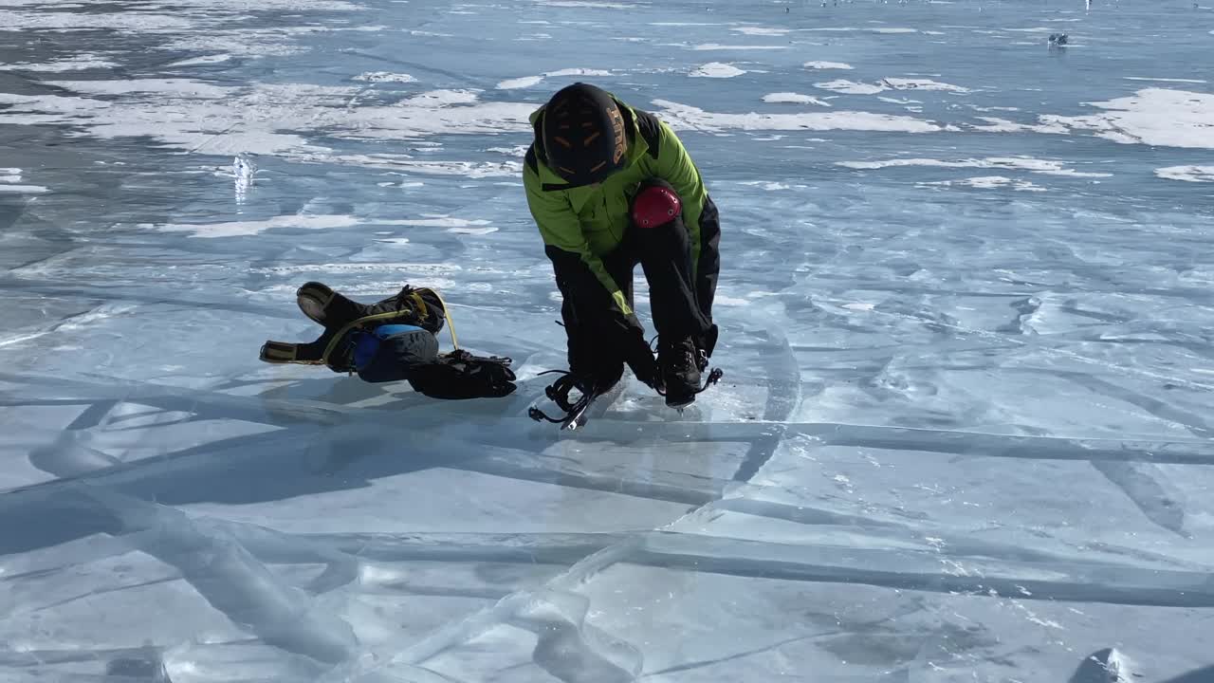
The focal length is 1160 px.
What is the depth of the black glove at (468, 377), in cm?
379.5
